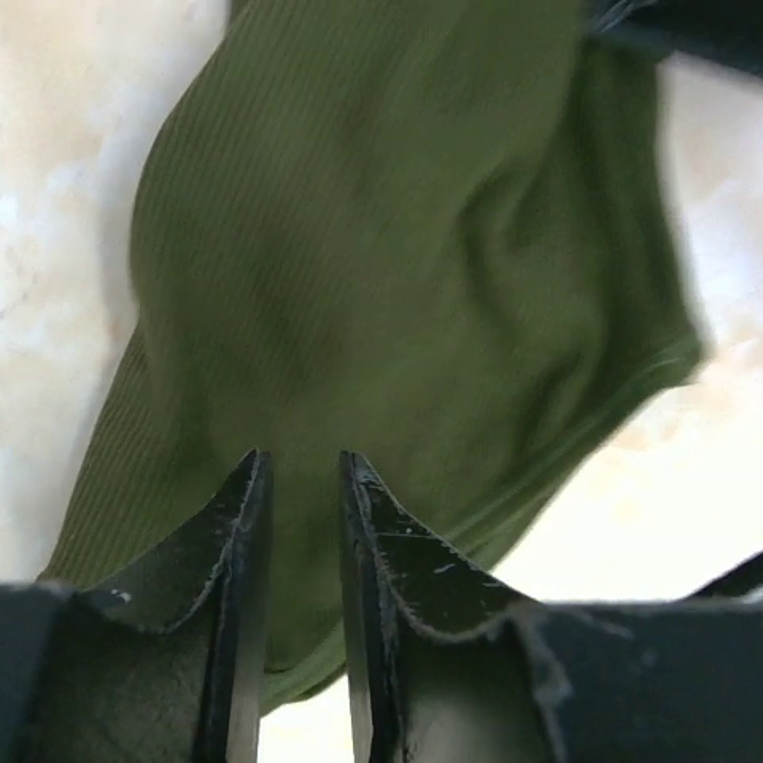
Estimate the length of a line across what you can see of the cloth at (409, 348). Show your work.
Actual size ≈ 14.1 cm
Edge pixels: (139, 186), (587, 455)
Apparent size = √((587 - 139)² + (455 - 186)²) = 523 px
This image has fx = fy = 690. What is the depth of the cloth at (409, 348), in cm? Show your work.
Depth = focal length · actual size / apparent size = 690 · 14.1 / 523 = 18.6 cm
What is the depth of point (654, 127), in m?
0.193
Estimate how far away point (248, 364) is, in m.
0.170
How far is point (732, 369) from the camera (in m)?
0.216
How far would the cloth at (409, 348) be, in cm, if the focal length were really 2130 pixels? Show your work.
Depth = focal length · actual size / apparent size = 2130 · 14.1 / 523 = 57.4 cm
